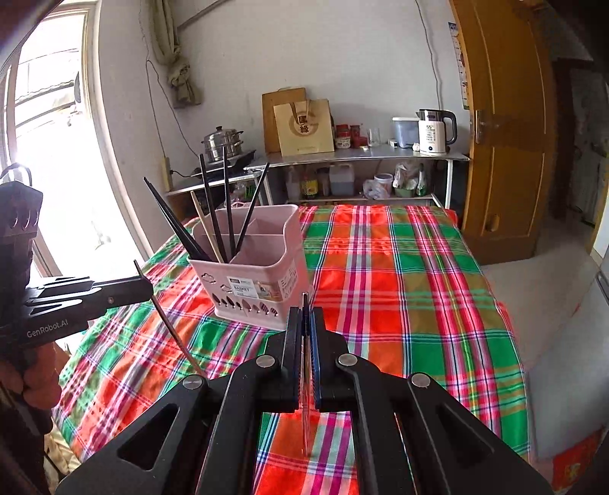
**Question:** Calculate the distance from the point at (347, 335) to the point at (309, 229).
[1] 30.0 cm
[2] 58.8 cm
[3] 15.3 cm
**Answer:** [1]

**Question:** Work out whether the point at (381, 199) or the point at (386, 274) is the more distant one.
[1] the point at (386, 274)
[2] the point at (381, 199)
**Answer:** [2]

**Question:** distance camera the point at (295, 280)
[1] 19.7 cm
[2] 30.3 cm
**Answer:** [2]

**Question:** Quick sanity check: the point at (309, 229) more than 38 cm out from the camera?
[1] No
[2] Yes
**Answer:** [2]

**Question:** At what distance from the camera does the point at (460, 143) appear?
[1] 237.5 cm
[2] 121.1 cm
**Answer:** [2]

**Question:** whats closer to the camera the point at (347, 335) or the point at (207, 69)
[1] the point at (347, 335)
[2] the point at (207, 69)
**Answer:** [1]

